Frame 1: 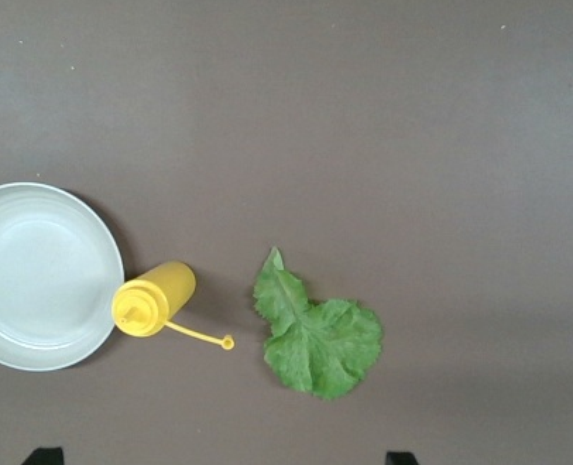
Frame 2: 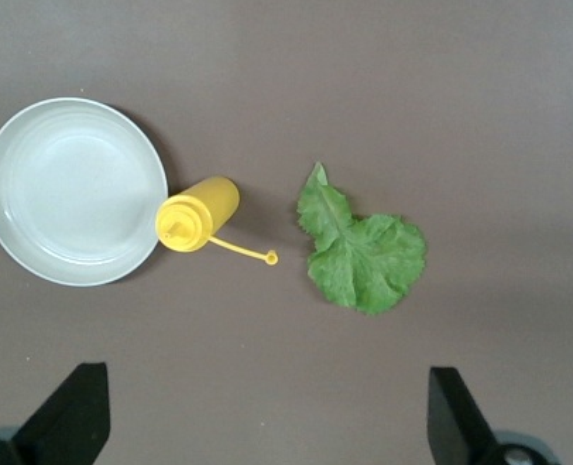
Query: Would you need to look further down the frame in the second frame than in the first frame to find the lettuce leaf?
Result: no
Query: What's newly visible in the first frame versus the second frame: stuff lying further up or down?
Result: up
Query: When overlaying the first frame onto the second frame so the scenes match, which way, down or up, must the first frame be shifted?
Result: up
